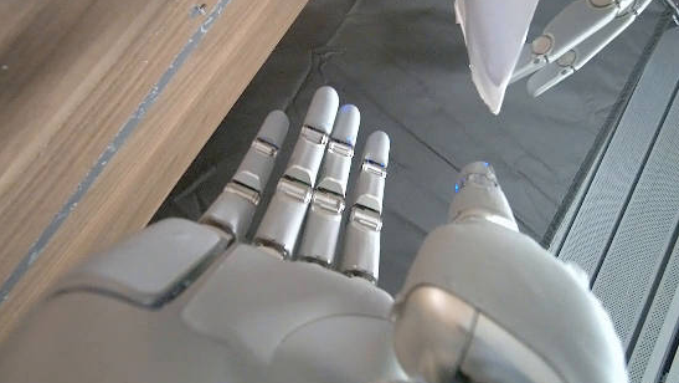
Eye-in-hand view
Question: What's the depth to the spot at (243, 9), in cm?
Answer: I'd say 35.1cm.

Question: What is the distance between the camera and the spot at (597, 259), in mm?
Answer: Close to 1189mm.

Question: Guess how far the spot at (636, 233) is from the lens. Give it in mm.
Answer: 1173mm or so.

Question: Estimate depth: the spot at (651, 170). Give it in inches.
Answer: Depth: 49.6in.

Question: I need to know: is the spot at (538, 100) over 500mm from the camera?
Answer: yep

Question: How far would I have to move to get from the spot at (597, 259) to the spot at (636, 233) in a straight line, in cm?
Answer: Roughly 18.4cm in a straight line.

